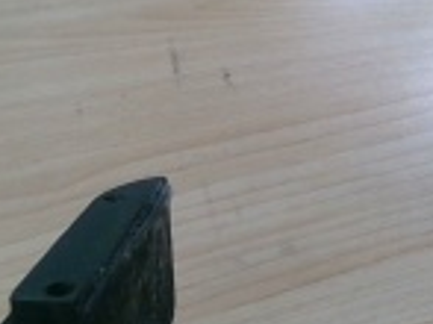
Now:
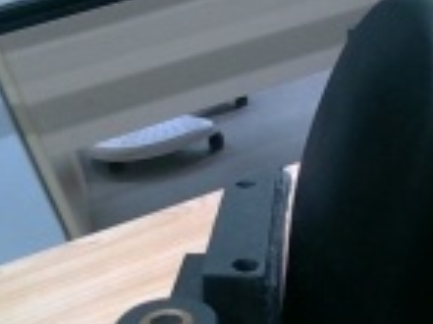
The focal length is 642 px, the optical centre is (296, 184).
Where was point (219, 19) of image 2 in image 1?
out of view
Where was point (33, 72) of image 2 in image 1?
out of view
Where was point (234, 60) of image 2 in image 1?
out of view
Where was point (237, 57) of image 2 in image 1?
out of view
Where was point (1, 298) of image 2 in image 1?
out of view
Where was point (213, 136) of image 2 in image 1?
out of view
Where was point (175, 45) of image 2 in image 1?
out of view
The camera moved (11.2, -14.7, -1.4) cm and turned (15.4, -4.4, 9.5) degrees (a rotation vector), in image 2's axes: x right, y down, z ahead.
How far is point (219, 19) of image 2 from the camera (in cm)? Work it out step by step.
Same point in image 1: out of view, so can't triangulate
Estimated depth: about 154.5 cm
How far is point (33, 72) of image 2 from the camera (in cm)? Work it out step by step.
Same point in image 1: out of view, so can't triangulate
Estimated depth: about 141.3 cm
